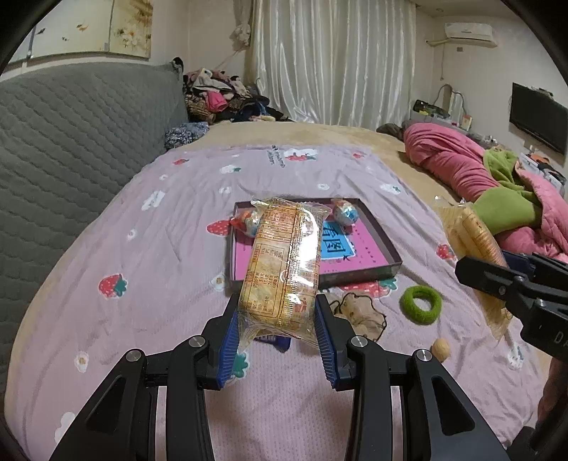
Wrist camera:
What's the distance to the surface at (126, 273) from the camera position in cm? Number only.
33.3
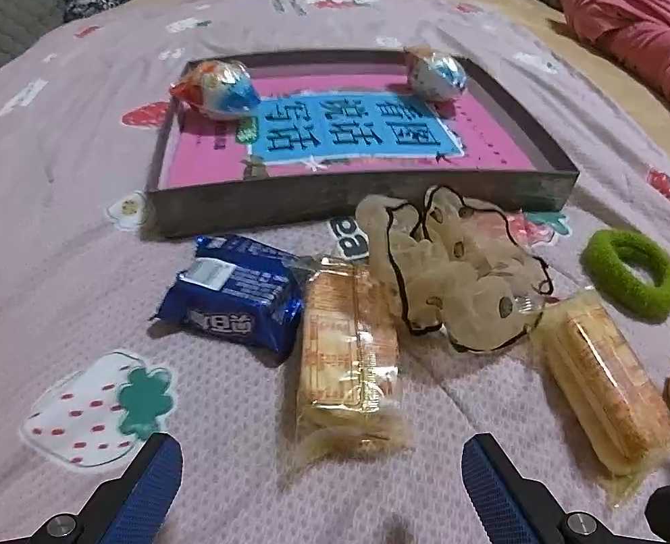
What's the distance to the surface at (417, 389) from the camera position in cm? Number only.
17.5
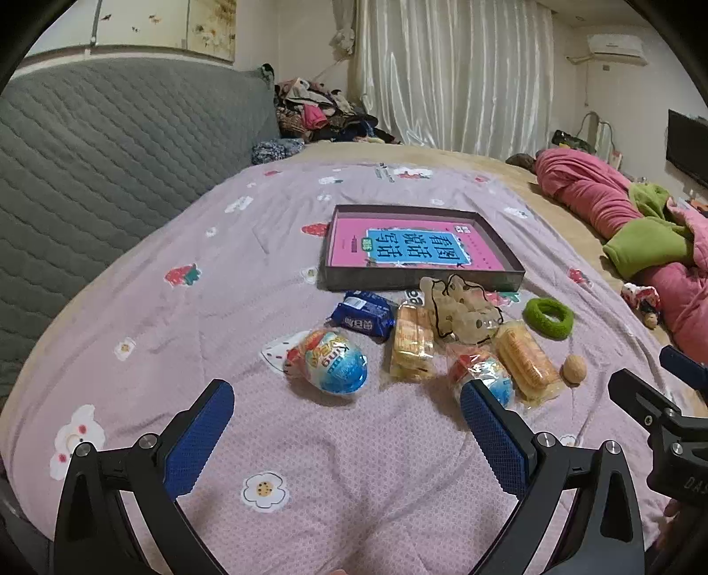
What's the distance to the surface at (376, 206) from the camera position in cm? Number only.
52.6
